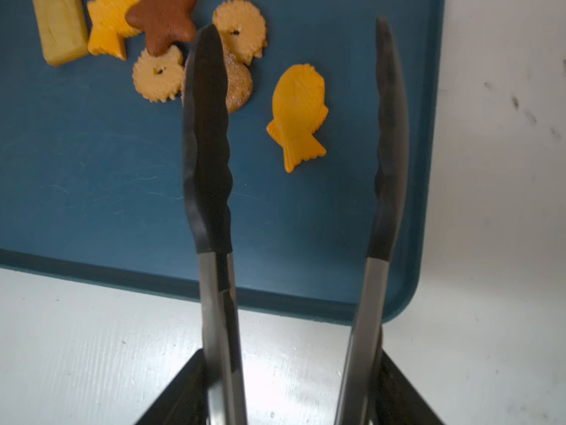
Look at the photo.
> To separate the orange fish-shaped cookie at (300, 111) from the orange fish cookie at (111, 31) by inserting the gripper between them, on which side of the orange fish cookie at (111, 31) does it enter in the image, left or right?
Right
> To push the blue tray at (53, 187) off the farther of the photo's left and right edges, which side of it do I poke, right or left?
Left
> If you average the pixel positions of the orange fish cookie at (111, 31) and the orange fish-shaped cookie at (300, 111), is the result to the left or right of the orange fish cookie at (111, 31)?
Right
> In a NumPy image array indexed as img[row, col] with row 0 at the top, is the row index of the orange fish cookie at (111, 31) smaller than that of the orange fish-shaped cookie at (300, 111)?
Yes
